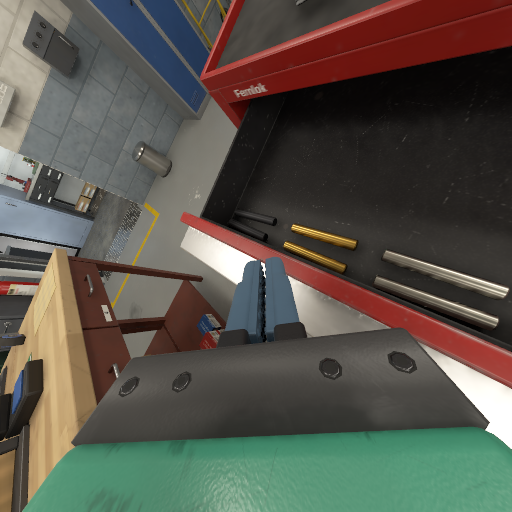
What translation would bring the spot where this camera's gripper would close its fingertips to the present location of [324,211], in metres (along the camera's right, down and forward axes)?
(0.081, -0.067, 0.109)

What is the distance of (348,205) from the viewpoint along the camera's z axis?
0.707 feet

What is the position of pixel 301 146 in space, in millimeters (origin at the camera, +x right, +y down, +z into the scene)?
(68, -165, 270)

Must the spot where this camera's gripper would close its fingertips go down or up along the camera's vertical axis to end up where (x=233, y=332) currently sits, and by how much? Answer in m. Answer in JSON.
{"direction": "down", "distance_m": 0.017}

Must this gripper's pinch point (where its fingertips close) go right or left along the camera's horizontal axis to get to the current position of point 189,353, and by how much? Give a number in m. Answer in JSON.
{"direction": "left", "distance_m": 0.025}

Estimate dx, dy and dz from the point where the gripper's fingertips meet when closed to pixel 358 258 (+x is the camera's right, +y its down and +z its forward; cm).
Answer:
(10.7, -0.7, 7.7)

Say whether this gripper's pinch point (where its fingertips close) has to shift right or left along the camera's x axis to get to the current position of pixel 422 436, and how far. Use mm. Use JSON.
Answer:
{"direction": "right", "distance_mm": 19}

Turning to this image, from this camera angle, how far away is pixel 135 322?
50.97 inches

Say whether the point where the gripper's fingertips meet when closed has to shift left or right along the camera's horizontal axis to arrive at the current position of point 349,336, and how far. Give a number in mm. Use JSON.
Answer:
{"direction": "right", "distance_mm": 17}

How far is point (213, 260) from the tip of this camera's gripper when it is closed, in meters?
0.107

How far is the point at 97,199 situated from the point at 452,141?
5315 mm

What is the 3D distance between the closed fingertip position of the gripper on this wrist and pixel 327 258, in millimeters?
113

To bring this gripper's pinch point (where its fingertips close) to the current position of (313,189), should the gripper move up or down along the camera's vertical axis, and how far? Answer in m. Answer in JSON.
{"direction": "up", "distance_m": 0.100}

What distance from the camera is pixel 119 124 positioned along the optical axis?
2.046m

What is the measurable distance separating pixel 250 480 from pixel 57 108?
291.1 cm

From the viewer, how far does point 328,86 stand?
0.267 meters

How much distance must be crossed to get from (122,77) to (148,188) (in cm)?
113.3

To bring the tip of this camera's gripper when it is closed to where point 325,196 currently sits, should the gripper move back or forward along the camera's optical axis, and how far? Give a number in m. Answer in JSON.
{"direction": "forward", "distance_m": 0.113}

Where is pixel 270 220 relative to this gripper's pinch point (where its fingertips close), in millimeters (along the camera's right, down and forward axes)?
(14, -60, 136)

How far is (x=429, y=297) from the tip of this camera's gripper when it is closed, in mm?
146
